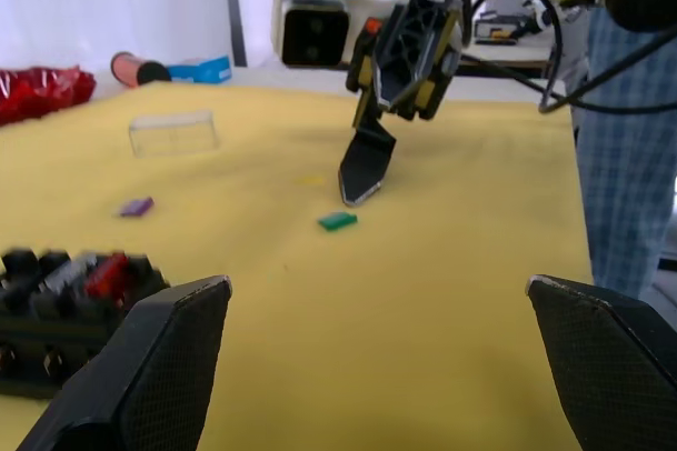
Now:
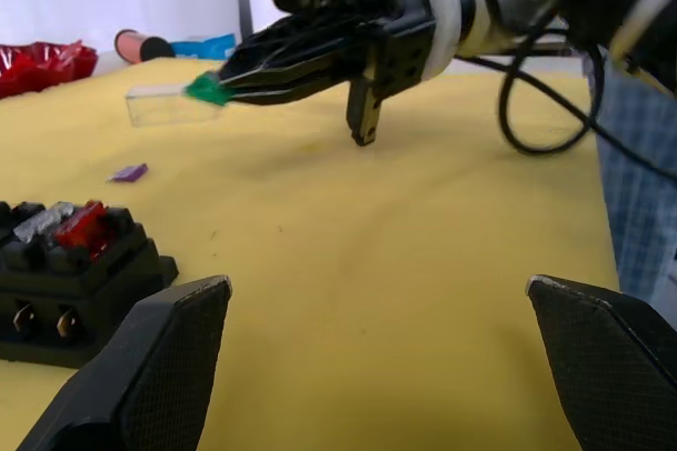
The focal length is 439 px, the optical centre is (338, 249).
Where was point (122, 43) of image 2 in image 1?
[119, 66]
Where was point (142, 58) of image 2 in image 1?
[139, 81]
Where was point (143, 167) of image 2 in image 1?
[150, 200]
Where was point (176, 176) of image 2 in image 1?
[182, 209]
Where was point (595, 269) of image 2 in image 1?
hidden
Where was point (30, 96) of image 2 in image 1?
[30, 123]
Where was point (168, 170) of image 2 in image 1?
[174, 203]
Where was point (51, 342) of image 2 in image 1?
hidden
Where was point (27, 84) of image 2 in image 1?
[26, 112]
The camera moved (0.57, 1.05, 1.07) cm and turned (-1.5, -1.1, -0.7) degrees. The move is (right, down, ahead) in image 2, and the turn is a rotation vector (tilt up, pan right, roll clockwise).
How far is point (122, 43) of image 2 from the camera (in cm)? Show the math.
In image 1: (119, 66)
Lens distortion: small
Corrected for the turn = (119, 66) rotated by (1.5, 1.1, 0.7) degrees = (129, 52)
Disparity in y = 52 - 43 = 9 px, too small to triangulate
Depth by eye: about 65.6 cm
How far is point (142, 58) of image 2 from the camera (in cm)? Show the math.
In image 1: (139, 81)
Lens distortion: small
Corrected for the turn = (139, 81) rotated by (1.5, 1.1, 0.7) degrees = (149, 67)
Disparity in y = 67 - 58 = 9 px, too small to triangulate
Depth by eye: about 62.9 cm
